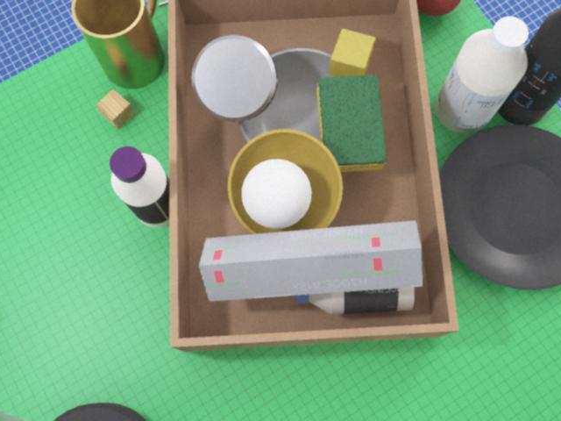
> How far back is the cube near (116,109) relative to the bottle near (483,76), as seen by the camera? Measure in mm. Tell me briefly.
94 millimetres.
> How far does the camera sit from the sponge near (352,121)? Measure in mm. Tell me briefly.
Roughly 632 millimetres.
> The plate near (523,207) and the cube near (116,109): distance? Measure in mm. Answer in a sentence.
It's about 450 millimetres.
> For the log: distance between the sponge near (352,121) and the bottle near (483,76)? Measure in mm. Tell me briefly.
Approximately 130 millimetres.
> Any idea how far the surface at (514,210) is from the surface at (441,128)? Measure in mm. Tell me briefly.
Roughly 119 millimetres.
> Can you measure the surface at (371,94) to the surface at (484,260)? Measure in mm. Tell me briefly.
Best guess: 207 millimetres.
